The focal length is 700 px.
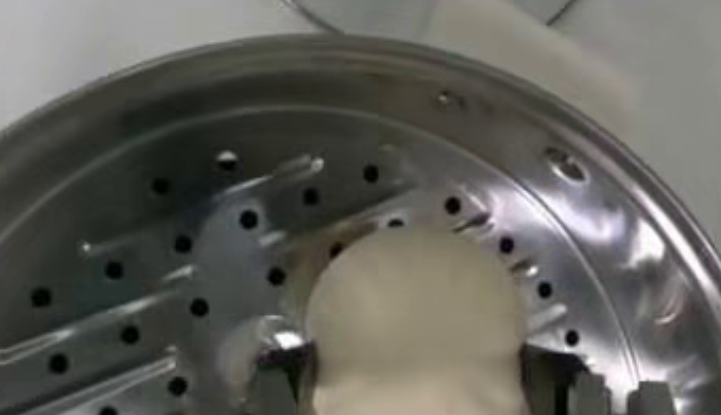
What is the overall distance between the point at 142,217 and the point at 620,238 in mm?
173

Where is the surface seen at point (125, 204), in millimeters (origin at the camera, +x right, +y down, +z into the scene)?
(-84, -1, 254)

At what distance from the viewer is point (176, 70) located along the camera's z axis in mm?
237

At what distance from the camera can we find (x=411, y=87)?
231 millimetres

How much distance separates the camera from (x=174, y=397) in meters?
0.26

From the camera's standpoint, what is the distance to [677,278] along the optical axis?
24.8 cm

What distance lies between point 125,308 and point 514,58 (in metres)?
0.30

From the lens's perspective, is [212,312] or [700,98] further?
[700,98]

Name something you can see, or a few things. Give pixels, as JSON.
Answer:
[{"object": "baozi", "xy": [415, 325]}]

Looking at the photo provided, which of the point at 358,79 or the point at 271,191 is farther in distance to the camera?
the point at 271,191

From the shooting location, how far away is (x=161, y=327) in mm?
252

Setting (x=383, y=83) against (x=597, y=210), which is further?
(x=597, y=210)

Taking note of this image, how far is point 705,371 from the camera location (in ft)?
0.80

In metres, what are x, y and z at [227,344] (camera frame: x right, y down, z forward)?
(-0.050, 0.051, 0.268)

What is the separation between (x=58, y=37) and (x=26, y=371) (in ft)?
0.73

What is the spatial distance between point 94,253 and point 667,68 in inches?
15.54

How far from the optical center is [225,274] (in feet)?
0.85

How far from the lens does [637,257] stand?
0.835ft
